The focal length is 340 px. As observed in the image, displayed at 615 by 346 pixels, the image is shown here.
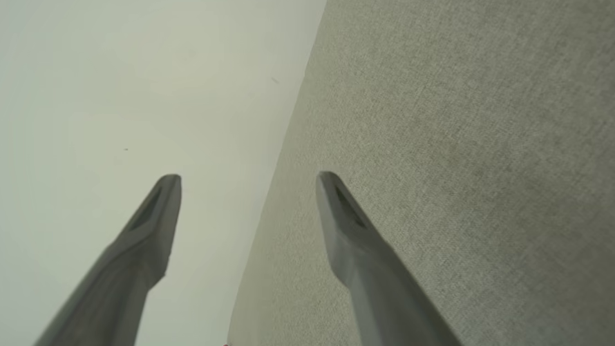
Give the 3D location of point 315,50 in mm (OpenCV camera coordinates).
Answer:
(9, -142, 393)

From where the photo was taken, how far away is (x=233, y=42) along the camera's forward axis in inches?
21.84

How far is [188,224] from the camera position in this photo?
750 millimetres

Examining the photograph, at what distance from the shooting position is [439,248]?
0.579 feet

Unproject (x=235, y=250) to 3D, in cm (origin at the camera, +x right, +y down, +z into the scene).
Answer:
(-18.0, 19.4, 82.2)

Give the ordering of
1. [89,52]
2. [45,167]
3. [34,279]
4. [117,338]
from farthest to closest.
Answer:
1. [34,279]
2. [45,167]
3. [89,52]
4. [117,338]

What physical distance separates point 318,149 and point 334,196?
0.228 meters

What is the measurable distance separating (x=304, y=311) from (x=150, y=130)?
47.7 cm

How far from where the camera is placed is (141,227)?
83 millimetres

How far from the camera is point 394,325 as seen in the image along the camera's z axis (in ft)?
0.215

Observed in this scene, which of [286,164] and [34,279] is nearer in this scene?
[286,164]

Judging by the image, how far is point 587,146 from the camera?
0.125m

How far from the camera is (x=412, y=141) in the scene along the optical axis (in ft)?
0.659

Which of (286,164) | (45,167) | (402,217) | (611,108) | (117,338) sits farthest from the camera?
(45,167)

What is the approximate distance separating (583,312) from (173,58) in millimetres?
588

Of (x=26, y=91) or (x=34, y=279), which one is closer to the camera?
(x=26, y=91)

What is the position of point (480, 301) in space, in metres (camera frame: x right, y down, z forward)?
(0.075, 0.056, 0.155)

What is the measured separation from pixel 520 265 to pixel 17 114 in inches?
29.65

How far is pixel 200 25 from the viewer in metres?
0.531

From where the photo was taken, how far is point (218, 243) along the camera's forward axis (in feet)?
2.625

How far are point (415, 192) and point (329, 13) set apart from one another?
254 millimetres

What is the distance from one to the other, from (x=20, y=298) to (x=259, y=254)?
2.586 feet

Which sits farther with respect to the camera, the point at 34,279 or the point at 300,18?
the point at 34,279
